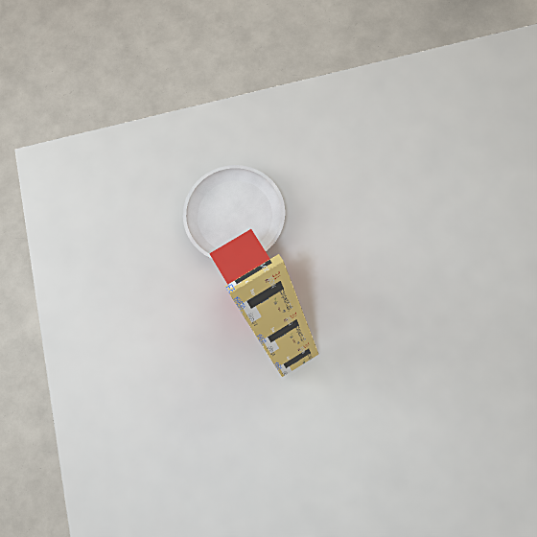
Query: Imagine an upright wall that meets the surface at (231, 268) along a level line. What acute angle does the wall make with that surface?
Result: 90 degrees.
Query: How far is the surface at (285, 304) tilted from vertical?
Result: 20 degrees.
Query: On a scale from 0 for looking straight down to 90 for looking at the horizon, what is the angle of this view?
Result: 12 degrees.
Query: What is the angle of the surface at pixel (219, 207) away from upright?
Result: 90 degrees.
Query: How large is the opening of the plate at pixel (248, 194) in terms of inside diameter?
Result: 138 mm.
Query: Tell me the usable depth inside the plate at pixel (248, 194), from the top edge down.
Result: 14 mm.
